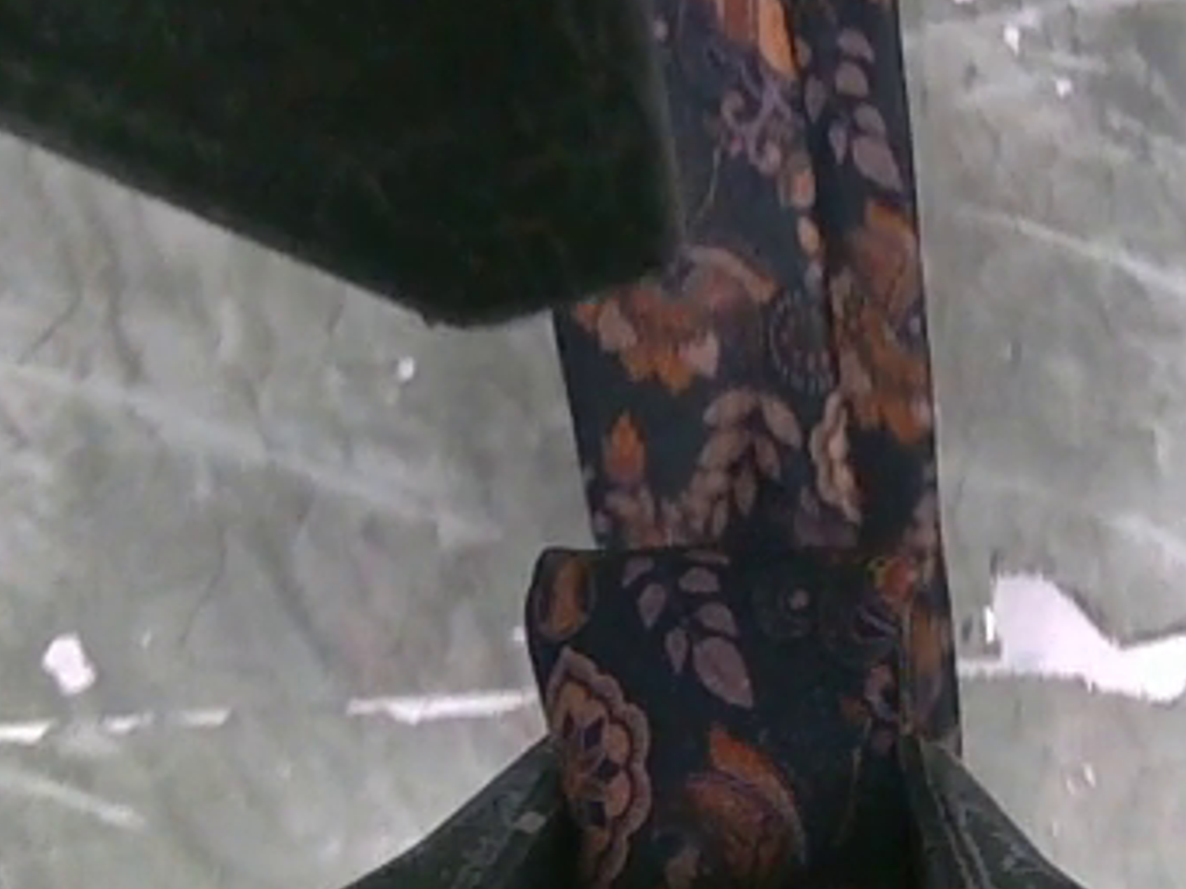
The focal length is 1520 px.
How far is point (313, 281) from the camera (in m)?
0.186
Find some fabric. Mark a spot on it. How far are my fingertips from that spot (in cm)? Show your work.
Where the fingertips would meet: at (749, 771), depth ≈ 14.9 cm
Fabric: at (736, 635), depth ≈ 12.4 cm
Forward = object depth - fingertip depth = 12.4 - 14.9 = -2.5 cm
Right of the fingertips ≈ 0.0 cm
Down from the fingertips ≈ -1.4 cm
Total distance = √(forward² + right² + down²) = √((-2.5)² + 0.0² + (-1.4)²) = 2.9 cm
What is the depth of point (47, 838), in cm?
20.3
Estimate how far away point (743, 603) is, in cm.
12.4
